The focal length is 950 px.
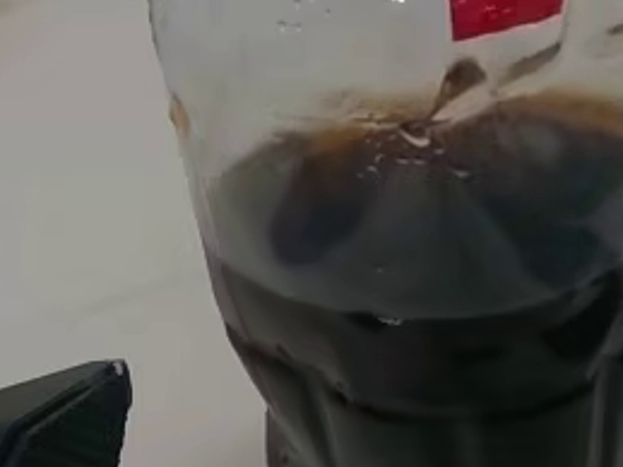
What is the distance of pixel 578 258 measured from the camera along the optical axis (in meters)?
0.095

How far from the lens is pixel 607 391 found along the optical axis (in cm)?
10.6

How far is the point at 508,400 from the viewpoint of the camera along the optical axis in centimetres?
10.0

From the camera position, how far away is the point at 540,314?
0.095 meters

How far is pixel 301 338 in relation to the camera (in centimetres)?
10.4

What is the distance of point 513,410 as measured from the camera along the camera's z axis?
0.101 metres

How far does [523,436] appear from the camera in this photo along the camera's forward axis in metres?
0.104

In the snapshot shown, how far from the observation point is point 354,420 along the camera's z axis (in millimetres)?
107

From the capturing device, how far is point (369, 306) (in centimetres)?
9.7
